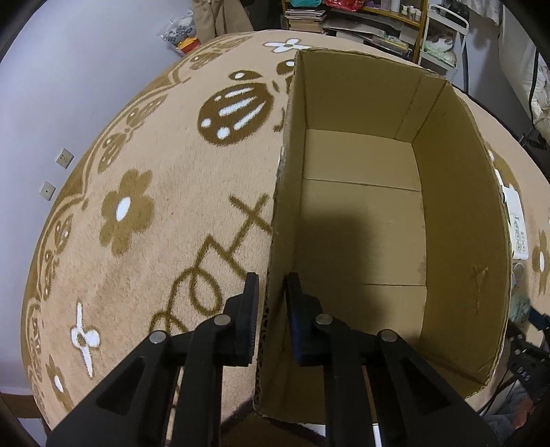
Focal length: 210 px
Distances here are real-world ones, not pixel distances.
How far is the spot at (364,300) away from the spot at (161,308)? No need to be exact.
20 centimeters

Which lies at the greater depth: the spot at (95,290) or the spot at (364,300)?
The spot at (95,290)

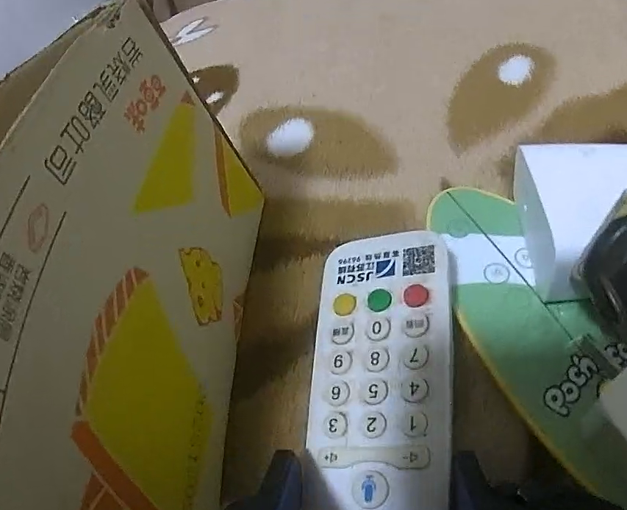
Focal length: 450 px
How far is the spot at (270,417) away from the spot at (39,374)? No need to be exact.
8 centimeters

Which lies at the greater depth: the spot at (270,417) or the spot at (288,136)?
The spot at (288,136)

